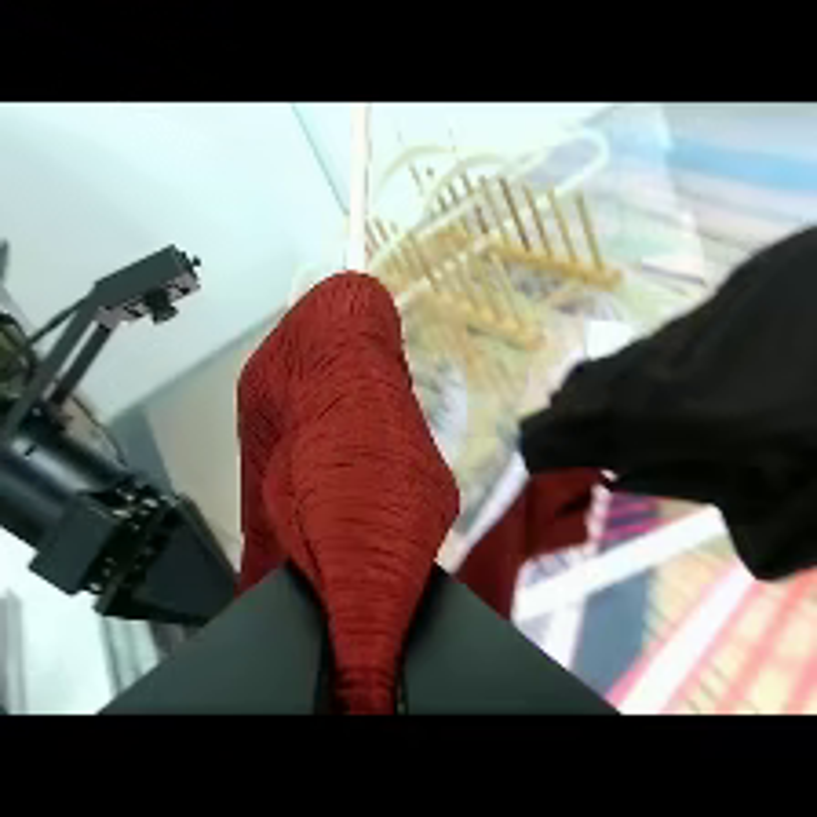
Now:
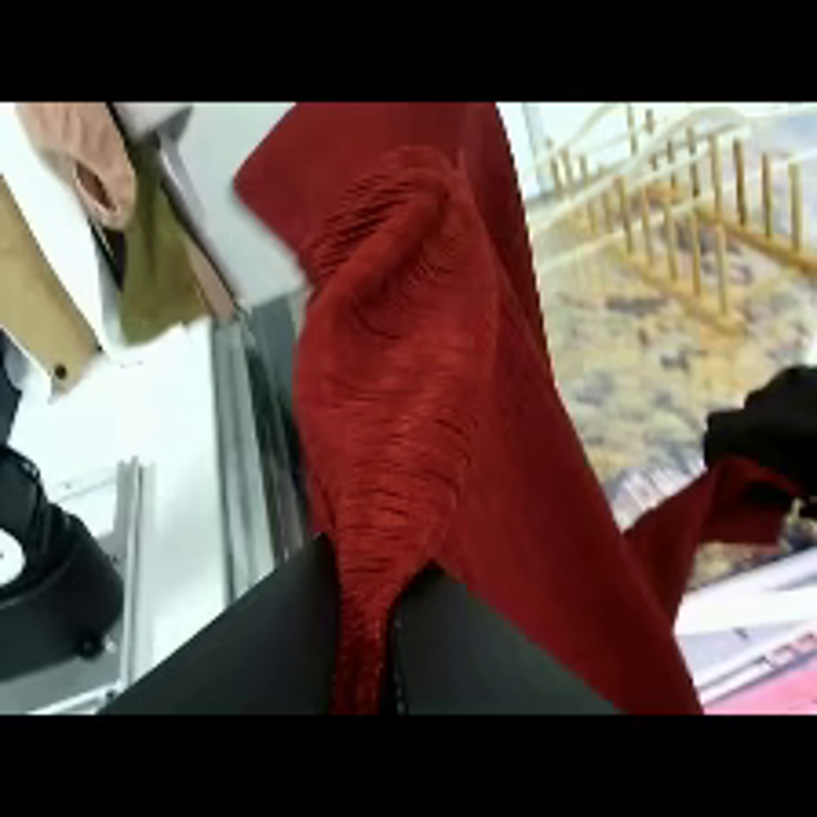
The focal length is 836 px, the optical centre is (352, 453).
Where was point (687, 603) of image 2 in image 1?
[523, 591]
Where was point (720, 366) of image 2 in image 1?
[523, 377]
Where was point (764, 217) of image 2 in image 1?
[542, 241]
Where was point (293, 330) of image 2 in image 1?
[150, 432]
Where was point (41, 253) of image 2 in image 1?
out of view
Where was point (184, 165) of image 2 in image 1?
[12, 301]
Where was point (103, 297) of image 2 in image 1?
out of view
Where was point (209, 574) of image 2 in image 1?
[97, 682]
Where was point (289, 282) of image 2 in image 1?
[142, 389]
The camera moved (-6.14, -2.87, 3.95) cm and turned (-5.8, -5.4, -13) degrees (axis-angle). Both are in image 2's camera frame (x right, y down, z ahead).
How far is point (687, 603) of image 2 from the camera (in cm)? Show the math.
Same point in image 1: (523, 591)
Lens distortion: small
With the camera's turn undone = (523, 591) rotated by (5.8, 5.4, 13) degrees = (577, 552)
Disparity in x = 577 - 687 = -110 px
Pixels from centre = 577 - 352 = 225 px
Depth = (focal length × move right - pixels from centre × move ahead) / disparity = (836 × (-6.14) - 225 × 3.95) / (-110) = (-5133.04 - 888.75) / (-110) = -6021.79 / (-110) = 54.7 cm
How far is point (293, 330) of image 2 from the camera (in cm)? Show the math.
Same point in image 1: (150, 432)
Lens distortion: small
With the camera's turn undone = (150, 432) rotated by (5.8, 5.4, 13) degrees = (249, 313)
Disparity in x = 249 - 293 = -44 px
Pixels from centre = 249 - 352 = -103 px
Depth = (focal length × move right - pixels from centre × move ahead) / disparity = (836 × (-6.14) - (-103) × 3.95) / (-44) = (-5133.04 - (-406.85)) / (-44) = -4726.19 / (-44) = 107.4 cm
